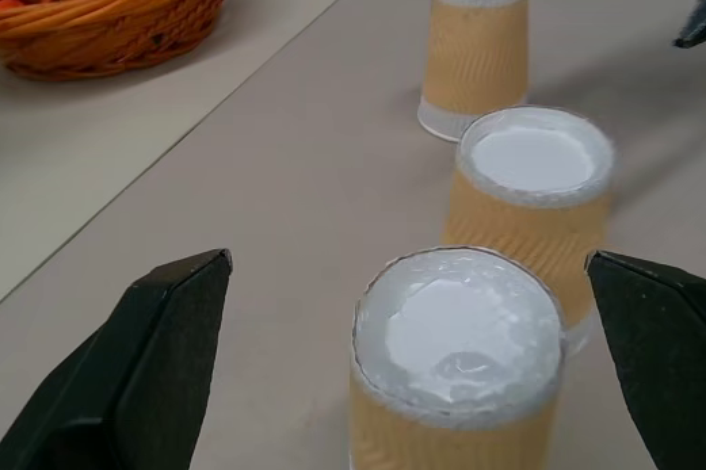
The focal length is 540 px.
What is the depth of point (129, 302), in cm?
7.5
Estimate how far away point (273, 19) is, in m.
0.476
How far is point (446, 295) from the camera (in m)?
0.145
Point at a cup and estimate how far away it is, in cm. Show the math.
Location: (458, 328)
Endpoints: (350, 394), (554, 407)
Size in the image = sqrt((554 - 350)^2 + (407 - 394)^2) = 204 px
Real size: about 5.3 cm
Distance = focal length * real size / size in the image = 540 * 5.3 / 204 = 14.0 cm
